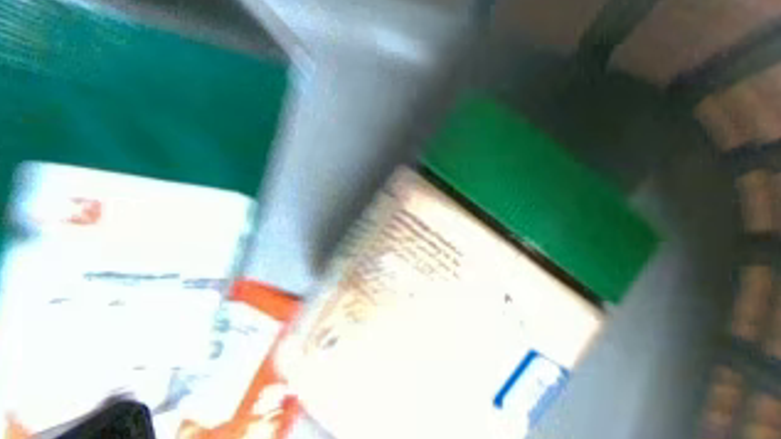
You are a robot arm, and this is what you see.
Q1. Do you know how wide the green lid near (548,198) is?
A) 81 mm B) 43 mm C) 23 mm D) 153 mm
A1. C

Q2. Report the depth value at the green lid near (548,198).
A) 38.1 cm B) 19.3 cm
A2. B

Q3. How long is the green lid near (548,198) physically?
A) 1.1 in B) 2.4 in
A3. B

